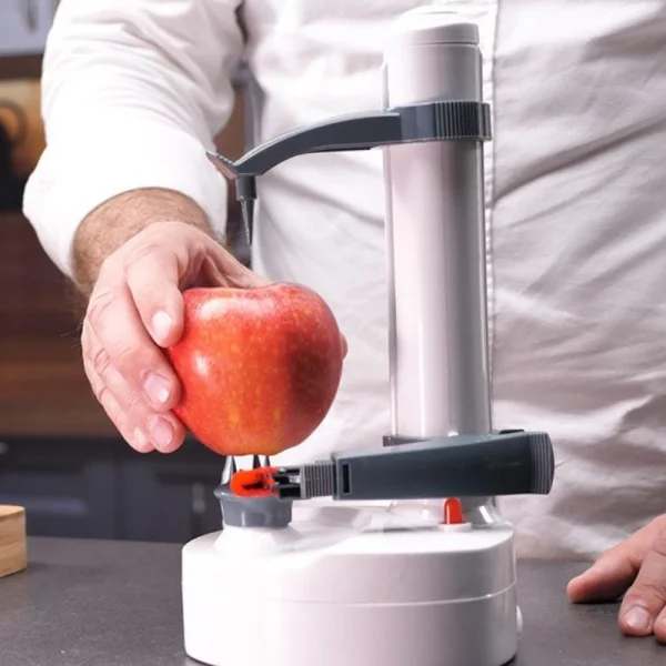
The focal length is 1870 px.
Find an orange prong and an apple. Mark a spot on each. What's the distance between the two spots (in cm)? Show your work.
Orange prong: at (253, 482), depth ≈ 82.6 cm
Apple: at (255, 365), depth ≈ 85.1 cm
Gap across the image ≈ 5.1 cm
Depth gap = 85.1 − 82.6 = 2.5 cm
Straight-line distance = √(gap across the image² + depth gap²) = √(5.1² + 2.5²) = 5.7 cm
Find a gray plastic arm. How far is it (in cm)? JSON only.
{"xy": [430, 468], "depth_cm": 80.5}
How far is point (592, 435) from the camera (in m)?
1.165
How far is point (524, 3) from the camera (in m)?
1.150
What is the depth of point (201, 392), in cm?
86.1
